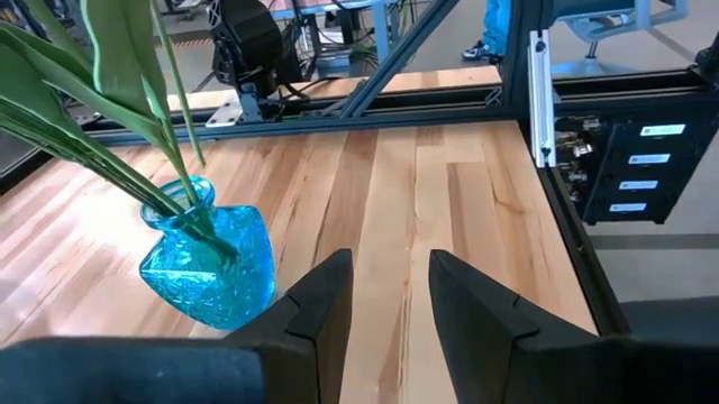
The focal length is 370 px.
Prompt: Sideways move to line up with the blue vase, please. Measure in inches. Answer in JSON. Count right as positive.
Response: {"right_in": -4.2}

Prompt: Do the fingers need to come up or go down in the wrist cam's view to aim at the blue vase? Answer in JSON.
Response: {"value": "down"}

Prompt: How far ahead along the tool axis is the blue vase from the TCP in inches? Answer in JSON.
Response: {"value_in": 4.1}

